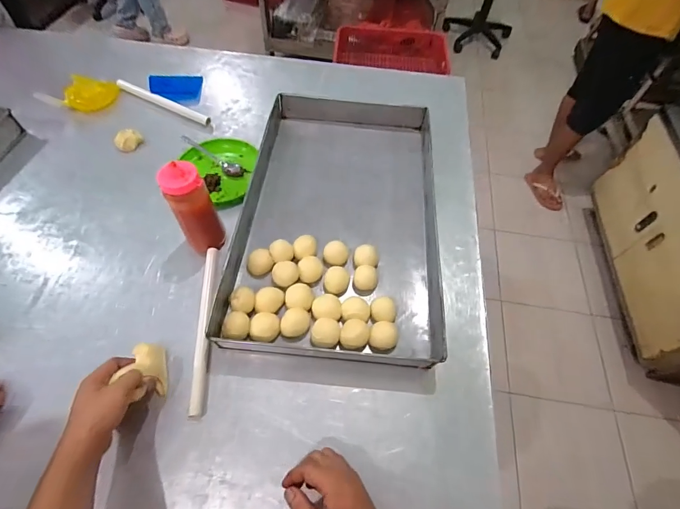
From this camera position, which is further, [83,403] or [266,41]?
[266,41]

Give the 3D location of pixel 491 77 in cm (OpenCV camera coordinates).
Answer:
(101.2, -118.1, 237.9)

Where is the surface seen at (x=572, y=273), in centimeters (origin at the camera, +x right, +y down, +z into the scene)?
(105.9, 8.6, 162.3)

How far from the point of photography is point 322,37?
2.164 metres

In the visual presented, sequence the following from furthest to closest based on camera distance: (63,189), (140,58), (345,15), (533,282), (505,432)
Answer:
(345,15) → (533,282) → (505,432) → (140,58) → (63,189)

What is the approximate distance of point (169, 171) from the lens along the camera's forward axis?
536 mm

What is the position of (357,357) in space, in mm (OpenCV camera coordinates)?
(29, 167, 579)

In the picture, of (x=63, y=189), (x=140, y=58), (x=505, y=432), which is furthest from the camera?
(x=505, y=432)

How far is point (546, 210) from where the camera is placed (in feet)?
5.874

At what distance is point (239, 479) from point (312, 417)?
0.125 m

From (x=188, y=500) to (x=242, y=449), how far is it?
8.7 centimetres

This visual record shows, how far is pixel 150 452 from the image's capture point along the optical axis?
0.507m

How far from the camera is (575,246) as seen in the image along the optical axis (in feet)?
5.521

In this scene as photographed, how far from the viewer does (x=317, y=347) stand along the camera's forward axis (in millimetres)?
579

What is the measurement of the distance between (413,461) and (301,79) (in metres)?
0.907

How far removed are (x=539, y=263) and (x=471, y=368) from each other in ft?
4.256

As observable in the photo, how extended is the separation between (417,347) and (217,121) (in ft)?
2.304

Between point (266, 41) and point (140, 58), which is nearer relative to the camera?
point (140, 58)

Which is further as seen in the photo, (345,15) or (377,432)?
(345,15)

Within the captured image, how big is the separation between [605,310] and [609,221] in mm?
380

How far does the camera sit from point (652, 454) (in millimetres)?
1245

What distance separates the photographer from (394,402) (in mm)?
536

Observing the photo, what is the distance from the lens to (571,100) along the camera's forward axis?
65.02 inches
